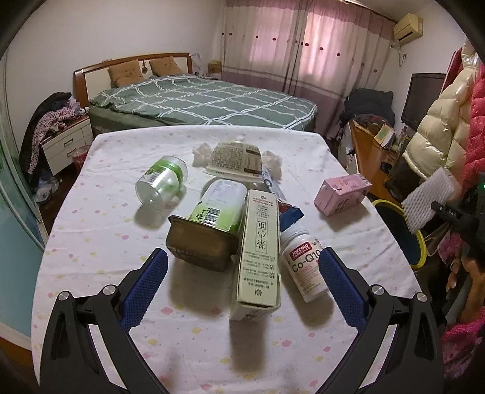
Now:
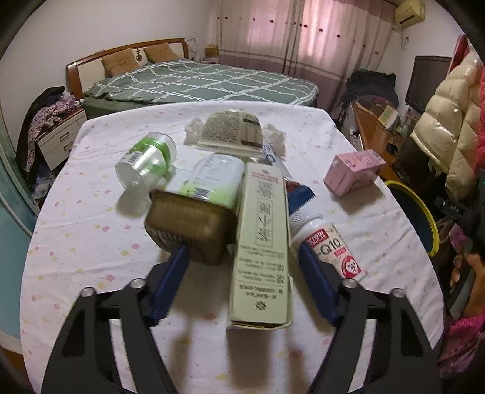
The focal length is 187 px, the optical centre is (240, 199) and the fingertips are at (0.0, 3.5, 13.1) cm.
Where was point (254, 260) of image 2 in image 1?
[253, 261]
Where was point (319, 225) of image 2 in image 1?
[305, 239]
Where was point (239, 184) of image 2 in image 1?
[242, 205]
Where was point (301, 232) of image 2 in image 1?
[290, 245]
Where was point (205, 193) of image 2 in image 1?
[216, 212]
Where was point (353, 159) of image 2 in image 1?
[340, 183]
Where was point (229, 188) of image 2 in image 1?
[234, 209]
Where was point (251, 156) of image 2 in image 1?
[252, 181]
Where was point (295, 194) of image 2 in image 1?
[287, 214]
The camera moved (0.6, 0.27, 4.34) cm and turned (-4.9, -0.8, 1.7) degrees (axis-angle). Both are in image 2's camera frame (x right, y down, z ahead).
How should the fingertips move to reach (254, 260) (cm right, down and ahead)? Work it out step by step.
Match in image 1: (253, 261)
Lens distortion: too large to triangulate
Depth: about 9.4 cm
Right of the camera = (x - centre x) * depth / focal length = (254 - 240) * 9.4 / 187 = 0.7 cm
Down from the camera = (y - centre y) * depth / focal length = (260 - 199) * 9.4 / 187 = 3.1 cm
From the fingertips = (right, down, depth) - fingertips = (0.7, 3.1, 9.4) - (0.0, 3.5, 13.1) = (0.7, -0.4, -3.7) cm
Between the fingers? maybe
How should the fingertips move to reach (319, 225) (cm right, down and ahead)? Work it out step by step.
Match in image 1: (305, 239)
Lens distortion: too large to triangulate
Depth: about 14.8 cm
Right of the camera: about 6.7 cm
Down from the camera: about 2.2 cm
From the fingertips = (right, down, depth) - fingertips = (6.7, 2.2, 14.8) - (0.0, 3.5, 13.1) = (6.7, -1.3, 1.7) cm
Between the fingers? no
